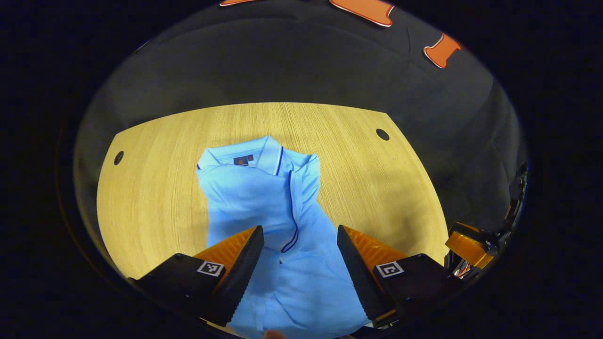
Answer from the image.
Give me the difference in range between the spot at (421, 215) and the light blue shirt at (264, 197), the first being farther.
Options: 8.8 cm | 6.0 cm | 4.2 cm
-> 4.2 cm
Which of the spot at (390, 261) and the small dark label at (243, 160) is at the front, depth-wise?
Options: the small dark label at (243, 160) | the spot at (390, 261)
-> the spot at (390, 261)
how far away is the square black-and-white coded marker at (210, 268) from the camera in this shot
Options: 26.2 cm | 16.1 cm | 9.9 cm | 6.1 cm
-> 6.1 cm
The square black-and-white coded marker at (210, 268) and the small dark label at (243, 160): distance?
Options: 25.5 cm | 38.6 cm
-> 25.5 cm
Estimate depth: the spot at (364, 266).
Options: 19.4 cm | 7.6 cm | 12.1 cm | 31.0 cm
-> 7.6 cm
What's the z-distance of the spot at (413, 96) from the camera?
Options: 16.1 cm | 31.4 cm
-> 31.4 cm
